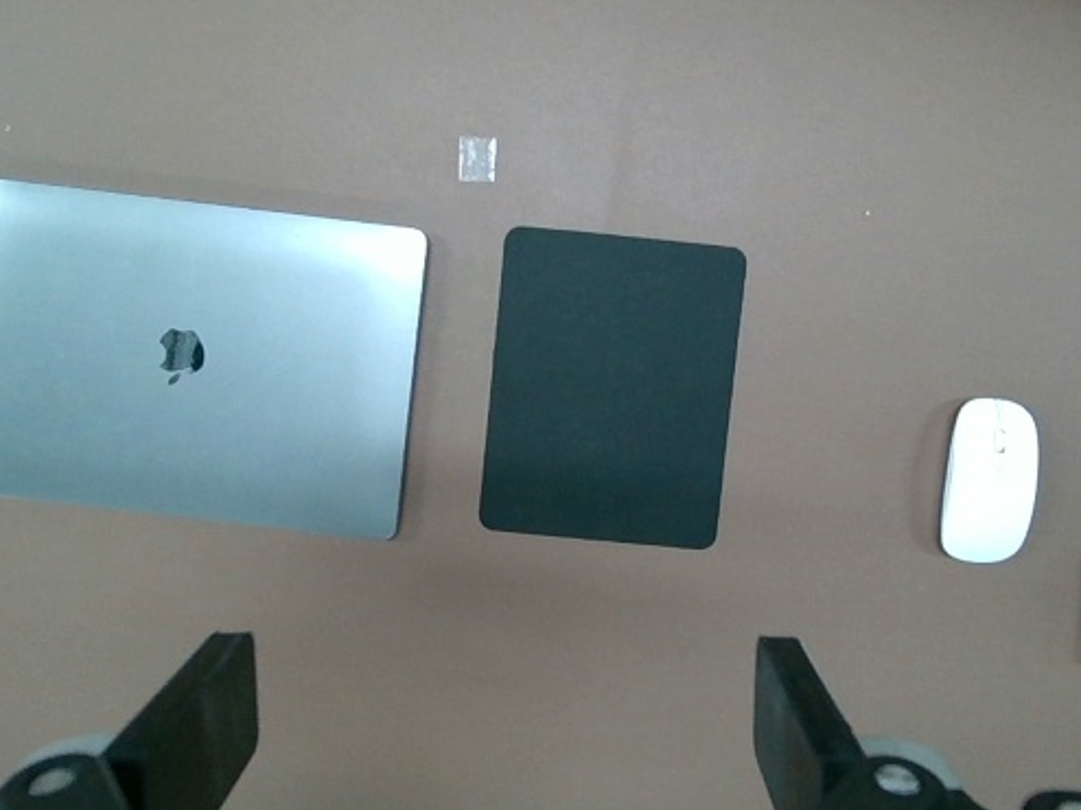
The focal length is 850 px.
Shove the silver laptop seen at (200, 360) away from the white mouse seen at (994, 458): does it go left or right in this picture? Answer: left
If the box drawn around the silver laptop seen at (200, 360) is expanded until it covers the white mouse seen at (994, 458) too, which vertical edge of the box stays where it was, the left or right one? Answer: left
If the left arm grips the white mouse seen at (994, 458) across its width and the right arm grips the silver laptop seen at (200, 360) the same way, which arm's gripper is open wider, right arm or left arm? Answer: right arm
